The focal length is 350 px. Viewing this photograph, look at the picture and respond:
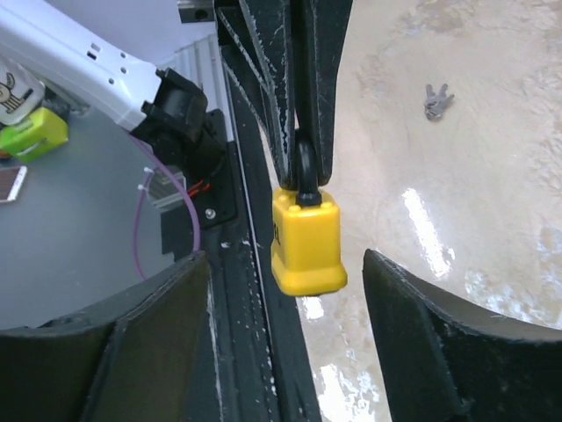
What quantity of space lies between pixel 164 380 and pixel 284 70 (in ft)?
0.340

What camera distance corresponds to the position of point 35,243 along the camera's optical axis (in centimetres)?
56.1

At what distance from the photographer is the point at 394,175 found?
0.414m

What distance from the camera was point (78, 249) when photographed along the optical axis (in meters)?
0.524

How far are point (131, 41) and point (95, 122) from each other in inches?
6.40

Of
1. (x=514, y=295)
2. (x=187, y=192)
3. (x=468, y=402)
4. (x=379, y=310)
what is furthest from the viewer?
(x=187, y=192)

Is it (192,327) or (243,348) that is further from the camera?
(243,348)

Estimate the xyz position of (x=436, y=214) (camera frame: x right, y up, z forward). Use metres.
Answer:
(0.164, 0.003, 0.379)

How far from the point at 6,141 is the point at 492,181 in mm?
772

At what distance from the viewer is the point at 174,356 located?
0.103m

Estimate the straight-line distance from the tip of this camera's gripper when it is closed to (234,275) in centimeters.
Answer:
28.6

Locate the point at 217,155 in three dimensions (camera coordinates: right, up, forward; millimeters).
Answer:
(-98, 85, 479)

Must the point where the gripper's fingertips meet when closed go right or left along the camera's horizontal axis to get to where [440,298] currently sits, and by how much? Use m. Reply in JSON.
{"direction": "right", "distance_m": 0.042}

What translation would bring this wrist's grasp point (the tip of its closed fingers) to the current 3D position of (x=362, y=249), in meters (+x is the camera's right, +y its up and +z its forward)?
(0.085, -0.019, 0.240)

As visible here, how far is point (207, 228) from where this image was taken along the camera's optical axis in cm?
46.3

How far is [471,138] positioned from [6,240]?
0.736m

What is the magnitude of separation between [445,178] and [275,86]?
328 millimetres

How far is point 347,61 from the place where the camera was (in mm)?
512

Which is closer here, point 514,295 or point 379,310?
point 379,310

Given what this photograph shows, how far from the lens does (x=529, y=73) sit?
0.410 meters

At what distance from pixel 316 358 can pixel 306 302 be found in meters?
0.059

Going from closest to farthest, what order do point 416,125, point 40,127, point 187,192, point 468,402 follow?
point 468,402, point 416,125, point 187,192, point 40,127

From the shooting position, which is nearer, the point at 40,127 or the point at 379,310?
the point at 379,310

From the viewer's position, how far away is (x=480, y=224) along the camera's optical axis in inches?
14.15

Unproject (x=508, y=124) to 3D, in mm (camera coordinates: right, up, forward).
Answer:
(254, 106, 393)

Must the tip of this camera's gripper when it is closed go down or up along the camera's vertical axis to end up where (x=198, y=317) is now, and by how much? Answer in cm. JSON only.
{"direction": "down", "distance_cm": 2.1}

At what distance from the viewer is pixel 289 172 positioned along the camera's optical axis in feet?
0.443
